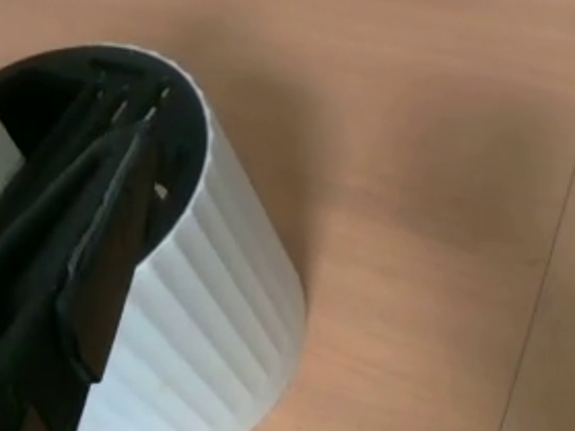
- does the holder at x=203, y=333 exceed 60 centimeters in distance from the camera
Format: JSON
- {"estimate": false}
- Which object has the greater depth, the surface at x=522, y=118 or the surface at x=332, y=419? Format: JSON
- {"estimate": "surface at x=522, y=118"}
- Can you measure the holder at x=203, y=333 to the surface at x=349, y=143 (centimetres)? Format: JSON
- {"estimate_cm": 25.5}
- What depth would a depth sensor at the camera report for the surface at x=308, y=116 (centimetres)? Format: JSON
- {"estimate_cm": 56.5}
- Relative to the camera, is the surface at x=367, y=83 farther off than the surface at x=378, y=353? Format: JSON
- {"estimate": true}
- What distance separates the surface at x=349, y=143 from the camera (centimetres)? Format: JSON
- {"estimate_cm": 53.9}
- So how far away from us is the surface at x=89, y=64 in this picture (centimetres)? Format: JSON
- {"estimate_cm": 33.5}
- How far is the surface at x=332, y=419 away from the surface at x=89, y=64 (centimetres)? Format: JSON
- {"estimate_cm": 25.0}
